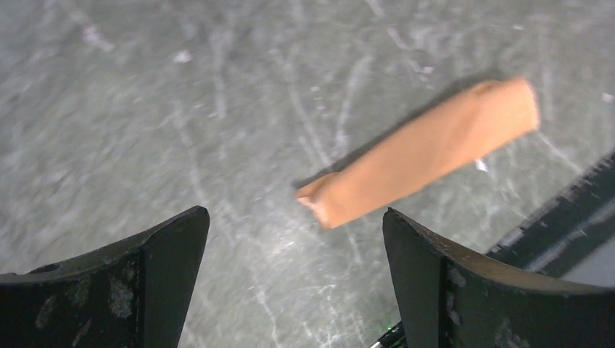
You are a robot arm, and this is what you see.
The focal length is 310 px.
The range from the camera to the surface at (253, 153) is 345mm.
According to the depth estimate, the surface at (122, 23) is 293mm from the camera.
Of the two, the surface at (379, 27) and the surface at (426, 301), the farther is the surface at (379, 27).
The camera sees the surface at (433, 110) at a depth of 346mm.
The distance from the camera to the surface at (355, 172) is 344mm.
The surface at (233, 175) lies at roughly 349mm from the camera.
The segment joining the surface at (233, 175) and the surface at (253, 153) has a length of 34mm.
